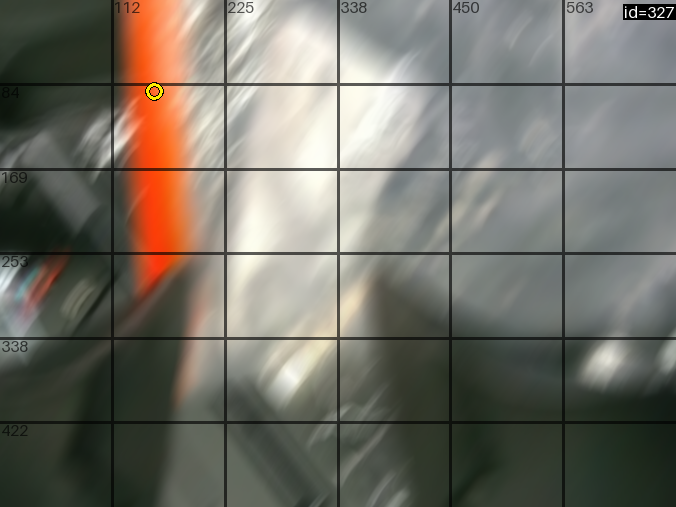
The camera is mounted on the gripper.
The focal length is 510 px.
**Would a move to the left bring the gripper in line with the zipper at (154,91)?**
Yes.

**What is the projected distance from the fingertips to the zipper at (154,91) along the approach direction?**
3.2 cm more.

